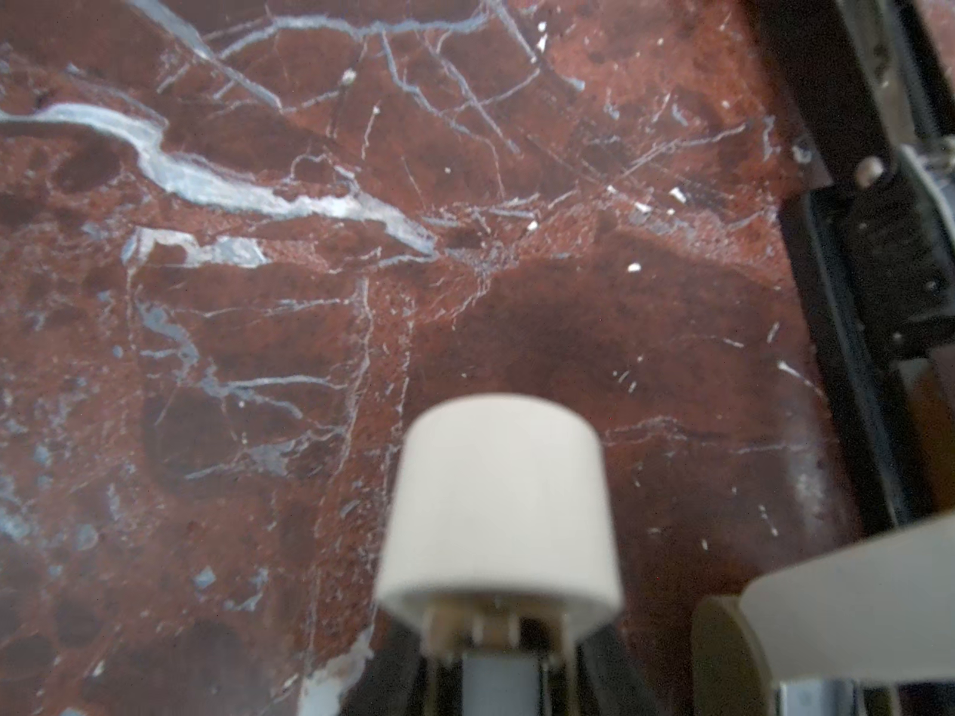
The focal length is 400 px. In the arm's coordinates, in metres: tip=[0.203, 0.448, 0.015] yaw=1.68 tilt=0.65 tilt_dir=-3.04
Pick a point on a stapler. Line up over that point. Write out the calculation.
Stapler: at (906, 267)
Where the gripper would land: (492, 583)
Gap right in the picture ≈ 0.096 m
Gap up in the picture ≈ 0.070 m
Picture right, in the arm's axes = (cos(yaw), sin(yaw)) = (cos(1.68), sin(1.68)) = (-0.109, 0.994)
Picture up, in the arm's axes = (-sin(yaw), cos(yaw)) = (-0.994, -0.109)
Move = gap right * picture right + gap up * picture up = 0.096 * (-0.109, 0.994) + 0.070 * (-0.994, -0.109) = (-0.080, 0.088) m
Target = tip + move = (0.203, 0.448) + (-0.080, 0.088) = (0.123, 0.536) m
Distance to move = sqrt((-0.080)^2 + 0.088^2) = 0.119 m
Lined up before the move (within 0.02 m)? 0.119 >= 0.02, so no
